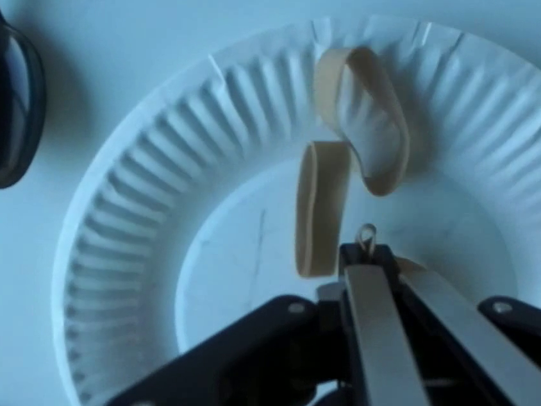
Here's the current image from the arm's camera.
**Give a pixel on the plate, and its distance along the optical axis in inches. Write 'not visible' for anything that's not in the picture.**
<126, 220>, 7.1 inches

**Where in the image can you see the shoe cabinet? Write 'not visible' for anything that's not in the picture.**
not visible

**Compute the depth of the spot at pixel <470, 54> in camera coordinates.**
6.1 inches

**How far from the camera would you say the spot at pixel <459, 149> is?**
6.8 inches

